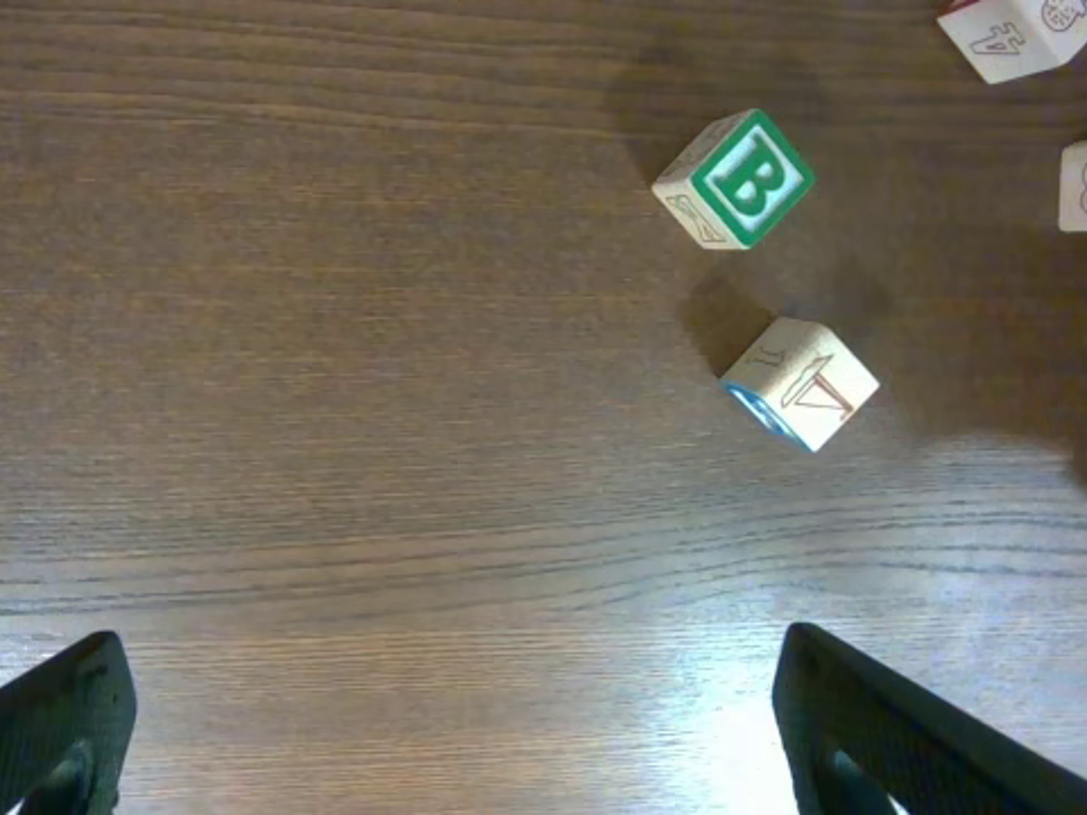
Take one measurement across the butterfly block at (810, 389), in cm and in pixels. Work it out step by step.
Real span: about 4.0 cm
Edges: (757, 339), (844, 421)
Span in pixels = sqrt((844 - 757)^2 + (421 - 339)^2) = 120 px
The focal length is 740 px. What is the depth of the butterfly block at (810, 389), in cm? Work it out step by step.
Depth = focal length * real span / span in pixels = 740 * 4.0 / 120 = 24.7 cm
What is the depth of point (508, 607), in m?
0.275
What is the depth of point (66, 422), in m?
0.244
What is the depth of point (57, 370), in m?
0.240
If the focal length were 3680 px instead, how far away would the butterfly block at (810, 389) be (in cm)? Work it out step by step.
Depth = focal length * real span / span in pixels = 3680 * 4.0 / 120 = 122.7 cm
